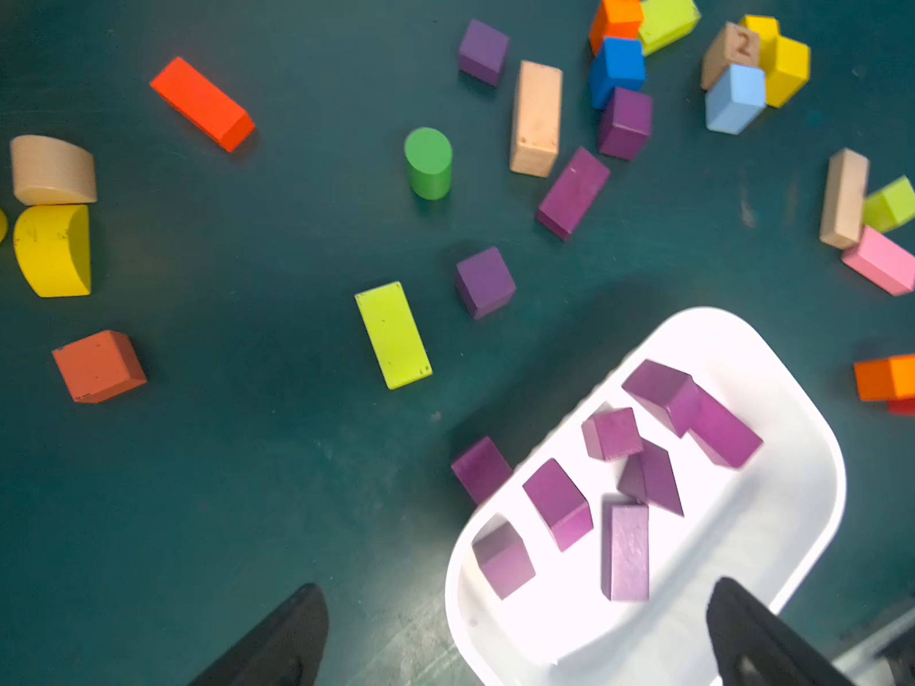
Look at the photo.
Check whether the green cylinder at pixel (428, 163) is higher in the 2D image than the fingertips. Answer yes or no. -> Yes.
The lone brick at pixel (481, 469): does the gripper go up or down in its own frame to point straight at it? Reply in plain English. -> In gripper coordinates, pointing straight at the lone brick at pixel (481, 469) requires the gripper to move down.
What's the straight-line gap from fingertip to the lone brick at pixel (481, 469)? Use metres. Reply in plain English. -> The distance separating the lone brick at pixel (481, 469) from the fingertips is 0.142 metres.
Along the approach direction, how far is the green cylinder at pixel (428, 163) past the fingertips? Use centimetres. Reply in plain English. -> The fingertips would draw even with the green cylinder at pixel (428, 163) after a forward move of 21.1 centimetres.
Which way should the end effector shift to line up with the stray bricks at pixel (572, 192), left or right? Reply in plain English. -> Relative to the gripper, the stray bricks at pixel (572, 192) is on the right.
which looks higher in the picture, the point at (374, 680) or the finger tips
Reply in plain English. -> In the picture, the finger tips appear higher than the point at (374, 680).
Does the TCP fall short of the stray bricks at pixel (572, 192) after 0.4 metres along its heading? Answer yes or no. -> no
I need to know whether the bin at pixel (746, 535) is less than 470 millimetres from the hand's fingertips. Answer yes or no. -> yes
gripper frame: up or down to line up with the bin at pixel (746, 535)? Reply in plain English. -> For pointing at the bin at pixel (746, 535), the required vertical shift in gripper coordinates is down.
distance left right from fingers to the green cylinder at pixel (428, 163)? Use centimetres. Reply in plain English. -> The side-to-side move that centers the gripper on the green cylinder at pixel (428, 163) is 5.5 centimetres left.
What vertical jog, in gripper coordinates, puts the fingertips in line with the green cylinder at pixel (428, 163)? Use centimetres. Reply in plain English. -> The gripper's vertical error to the green cylinder at pixel (428, 163), expressed in its own frame, is 8.8 centimetres up.
